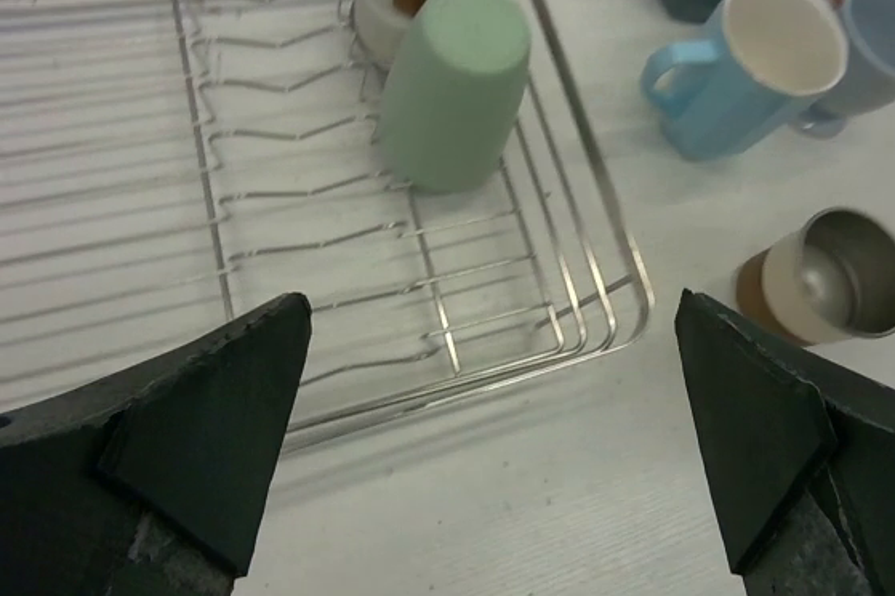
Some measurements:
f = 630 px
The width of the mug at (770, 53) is 3.1 in.
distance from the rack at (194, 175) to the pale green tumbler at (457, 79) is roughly 7.4 in
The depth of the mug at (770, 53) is 15.5 in.
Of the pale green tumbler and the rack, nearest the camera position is the pale green tumbler.
